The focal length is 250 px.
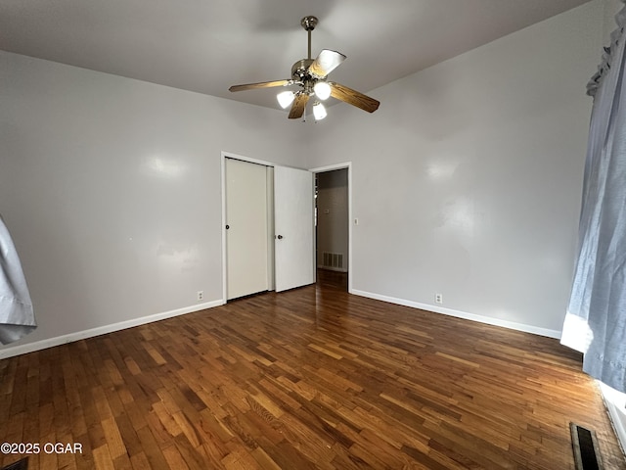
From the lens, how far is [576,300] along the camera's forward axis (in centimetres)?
135

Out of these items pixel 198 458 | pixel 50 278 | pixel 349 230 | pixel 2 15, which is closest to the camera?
pixel 198 458

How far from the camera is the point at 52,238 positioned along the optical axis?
2561 millimetres

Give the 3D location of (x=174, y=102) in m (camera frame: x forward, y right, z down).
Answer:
(3.27, -1.80, -1.72)

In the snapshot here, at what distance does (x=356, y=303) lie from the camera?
3.71 metres

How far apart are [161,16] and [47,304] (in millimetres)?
2934

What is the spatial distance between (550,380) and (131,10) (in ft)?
14.4

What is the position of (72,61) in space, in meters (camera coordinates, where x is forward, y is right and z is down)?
(2.60, -2.48, -1.79)

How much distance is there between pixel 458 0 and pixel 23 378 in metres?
4.64

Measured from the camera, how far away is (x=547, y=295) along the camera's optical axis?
8.27 feet

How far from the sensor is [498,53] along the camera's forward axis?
2678 mm

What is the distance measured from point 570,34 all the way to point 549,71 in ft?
1.00

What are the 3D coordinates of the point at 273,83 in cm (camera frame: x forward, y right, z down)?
(216, -34, -130)

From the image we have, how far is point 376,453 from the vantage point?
130 centimetres

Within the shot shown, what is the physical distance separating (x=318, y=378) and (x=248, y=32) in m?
3.09

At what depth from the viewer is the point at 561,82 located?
2.37 metres

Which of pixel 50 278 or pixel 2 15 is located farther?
pixel 50 278

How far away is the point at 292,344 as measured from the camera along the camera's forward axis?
248 cm

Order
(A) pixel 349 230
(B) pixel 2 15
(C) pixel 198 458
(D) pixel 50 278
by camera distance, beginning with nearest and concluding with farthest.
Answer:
(C) pixel 198 458 → (B) pixel 2 15 → (D) pixel 50 278 → (A) pixel 349 230

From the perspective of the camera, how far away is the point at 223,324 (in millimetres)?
2994

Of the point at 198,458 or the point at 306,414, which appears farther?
the point at 306,414

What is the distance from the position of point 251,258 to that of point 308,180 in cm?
175
